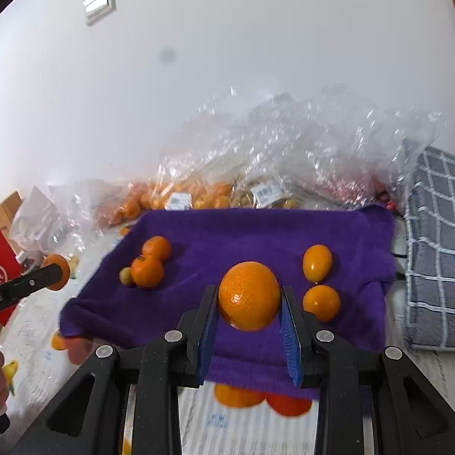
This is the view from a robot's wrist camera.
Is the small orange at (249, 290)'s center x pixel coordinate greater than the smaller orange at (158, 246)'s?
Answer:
yes
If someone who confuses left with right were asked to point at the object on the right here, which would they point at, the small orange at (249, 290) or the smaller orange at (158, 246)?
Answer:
the smaller orange
